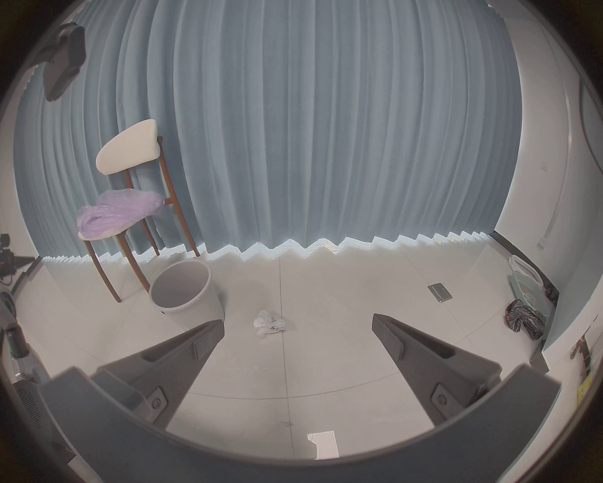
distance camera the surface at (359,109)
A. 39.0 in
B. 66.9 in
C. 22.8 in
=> C
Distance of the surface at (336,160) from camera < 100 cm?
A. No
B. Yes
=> B
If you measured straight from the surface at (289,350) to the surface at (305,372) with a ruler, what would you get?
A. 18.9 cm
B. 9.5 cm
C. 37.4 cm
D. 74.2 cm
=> B
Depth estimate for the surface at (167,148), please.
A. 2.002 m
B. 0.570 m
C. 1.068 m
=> B
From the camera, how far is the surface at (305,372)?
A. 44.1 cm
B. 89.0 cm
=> A
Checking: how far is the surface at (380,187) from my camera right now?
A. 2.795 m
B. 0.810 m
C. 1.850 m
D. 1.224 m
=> B
